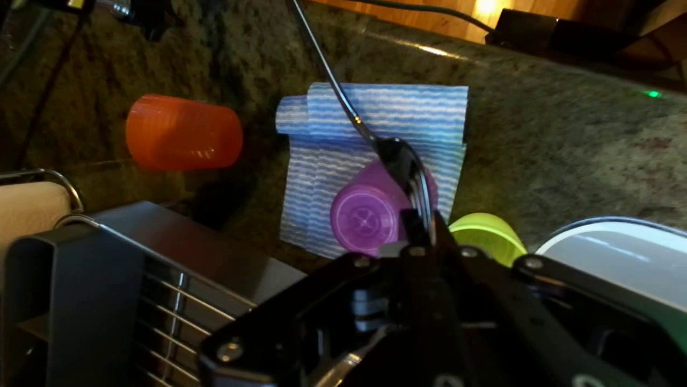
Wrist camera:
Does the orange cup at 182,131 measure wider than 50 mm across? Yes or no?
Yes
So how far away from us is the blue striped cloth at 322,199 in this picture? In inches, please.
Estimated at 14.8 in.
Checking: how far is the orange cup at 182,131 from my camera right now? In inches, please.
14.0 in, roughly.
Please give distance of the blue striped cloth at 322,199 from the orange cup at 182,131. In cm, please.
Around 14.1 cm, point to point.
